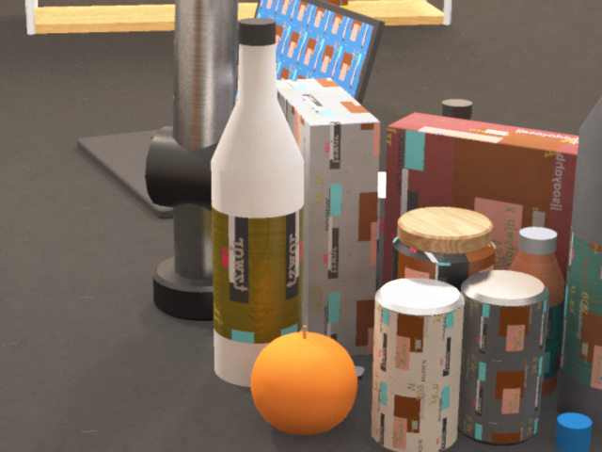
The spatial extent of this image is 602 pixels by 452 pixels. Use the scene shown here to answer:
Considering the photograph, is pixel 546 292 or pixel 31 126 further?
pixel 31 126

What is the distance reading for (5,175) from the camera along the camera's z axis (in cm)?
163.1

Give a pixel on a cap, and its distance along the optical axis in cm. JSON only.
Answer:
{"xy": [573, 432], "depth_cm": 96.3}

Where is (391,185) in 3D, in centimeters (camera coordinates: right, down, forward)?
(8.1, -3.6, 113.7)

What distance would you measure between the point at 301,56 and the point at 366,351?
2.104 ft

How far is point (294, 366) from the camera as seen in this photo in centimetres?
95.7

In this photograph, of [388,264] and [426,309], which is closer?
[426,309]

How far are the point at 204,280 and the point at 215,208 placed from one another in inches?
6.99

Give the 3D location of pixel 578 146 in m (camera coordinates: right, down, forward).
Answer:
(0.209, -0.060, 0.962)

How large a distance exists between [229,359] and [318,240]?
0.409 ft

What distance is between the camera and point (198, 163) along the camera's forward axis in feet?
3.807

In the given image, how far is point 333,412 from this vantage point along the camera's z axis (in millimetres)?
964

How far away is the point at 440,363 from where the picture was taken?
936 mm

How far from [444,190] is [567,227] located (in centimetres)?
11.3

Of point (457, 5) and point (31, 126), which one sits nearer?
point (31, 126)

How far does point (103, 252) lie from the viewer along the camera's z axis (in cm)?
137.0

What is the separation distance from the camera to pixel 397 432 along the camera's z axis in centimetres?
95.6

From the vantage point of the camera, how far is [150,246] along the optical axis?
1390 millimetres
